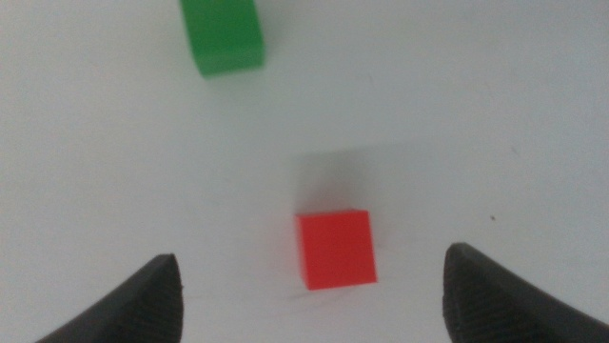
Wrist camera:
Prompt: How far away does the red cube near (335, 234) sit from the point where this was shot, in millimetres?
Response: ~262 mm.

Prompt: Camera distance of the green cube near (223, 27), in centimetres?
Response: ~28.6 cm.

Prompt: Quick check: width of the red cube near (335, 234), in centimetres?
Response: ~4.4 cm.

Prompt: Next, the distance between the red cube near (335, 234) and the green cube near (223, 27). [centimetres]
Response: ~15.5 cm.

